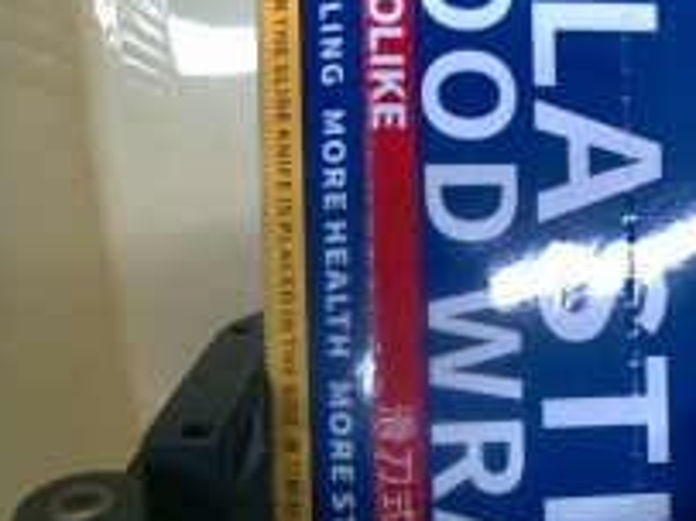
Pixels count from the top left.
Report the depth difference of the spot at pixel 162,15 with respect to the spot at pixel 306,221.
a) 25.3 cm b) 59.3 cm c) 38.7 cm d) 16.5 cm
d)
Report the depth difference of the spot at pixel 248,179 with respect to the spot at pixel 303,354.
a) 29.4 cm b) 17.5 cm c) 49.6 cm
b)
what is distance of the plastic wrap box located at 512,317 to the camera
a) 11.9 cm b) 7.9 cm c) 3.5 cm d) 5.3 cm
b)
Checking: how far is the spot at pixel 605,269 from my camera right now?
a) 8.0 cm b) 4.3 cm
a)
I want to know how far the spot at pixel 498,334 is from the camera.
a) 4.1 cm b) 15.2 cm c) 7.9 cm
c)
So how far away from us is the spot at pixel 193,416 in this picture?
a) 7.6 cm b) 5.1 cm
a)
